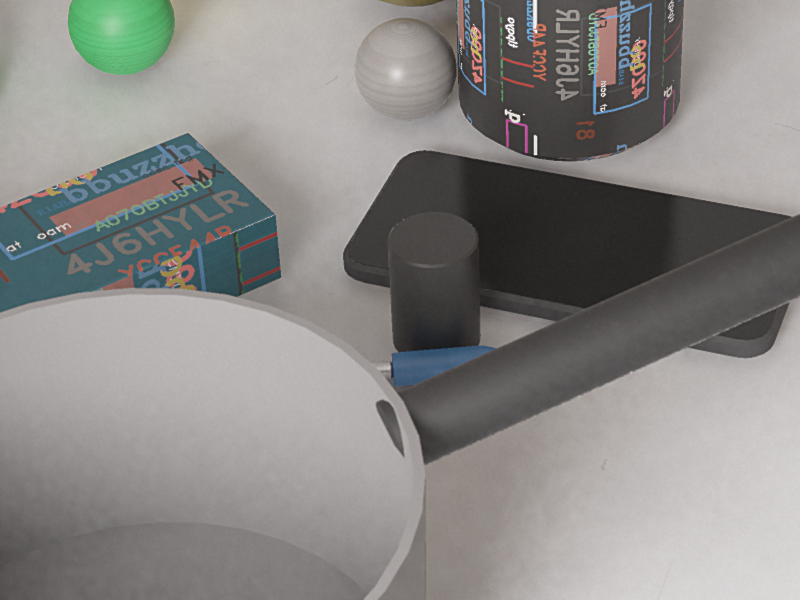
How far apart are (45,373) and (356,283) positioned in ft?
0.56

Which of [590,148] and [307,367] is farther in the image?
[590,148]

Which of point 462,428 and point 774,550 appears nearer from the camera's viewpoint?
point 462,428

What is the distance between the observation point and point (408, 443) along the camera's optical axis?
64.4 centimetres

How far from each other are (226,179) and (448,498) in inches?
6.27

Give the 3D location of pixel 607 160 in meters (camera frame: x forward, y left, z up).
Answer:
(0.902, -0.079, 0.053)

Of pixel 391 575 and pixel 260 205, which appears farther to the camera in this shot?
pixel 260 205

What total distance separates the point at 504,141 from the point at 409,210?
0.06 metres

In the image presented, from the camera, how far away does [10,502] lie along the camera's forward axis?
0.73m

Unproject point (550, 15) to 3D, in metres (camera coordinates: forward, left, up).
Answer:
(0.855, -0.054, 0.103)

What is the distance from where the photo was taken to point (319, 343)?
0.68 metres

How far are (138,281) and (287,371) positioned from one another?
0.13 m

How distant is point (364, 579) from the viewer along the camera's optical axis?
2.373 feet

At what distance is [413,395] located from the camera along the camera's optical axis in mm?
658

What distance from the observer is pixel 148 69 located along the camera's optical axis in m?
0.96

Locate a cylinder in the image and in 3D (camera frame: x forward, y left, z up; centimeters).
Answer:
[434, 282], at (78.9, -1.1, 0.6)

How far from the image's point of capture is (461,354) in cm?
80.0

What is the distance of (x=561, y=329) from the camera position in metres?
0.66
